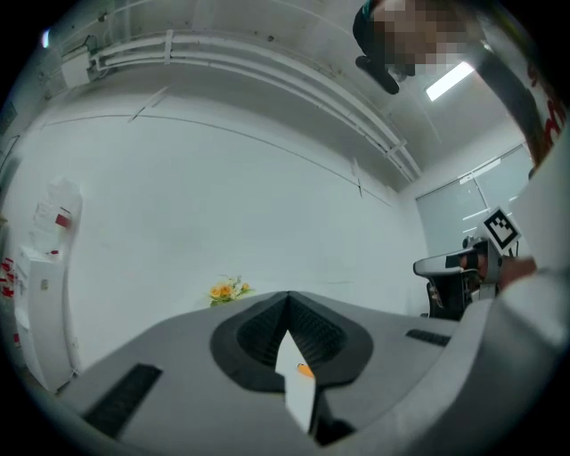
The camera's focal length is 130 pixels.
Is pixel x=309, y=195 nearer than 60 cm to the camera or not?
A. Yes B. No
B. No
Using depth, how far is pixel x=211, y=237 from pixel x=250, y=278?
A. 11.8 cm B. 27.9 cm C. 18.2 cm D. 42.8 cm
B. 27.9 cm
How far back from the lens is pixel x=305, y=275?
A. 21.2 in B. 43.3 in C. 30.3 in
C. 30.3 in
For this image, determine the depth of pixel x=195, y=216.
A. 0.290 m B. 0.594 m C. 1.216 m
B. 0.594 m
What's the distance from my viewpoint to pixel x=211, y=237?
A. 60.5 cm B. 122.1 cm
A. 60.5 cm
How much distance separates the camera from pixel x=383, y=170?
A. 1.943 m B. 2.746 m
A. 1.943 m
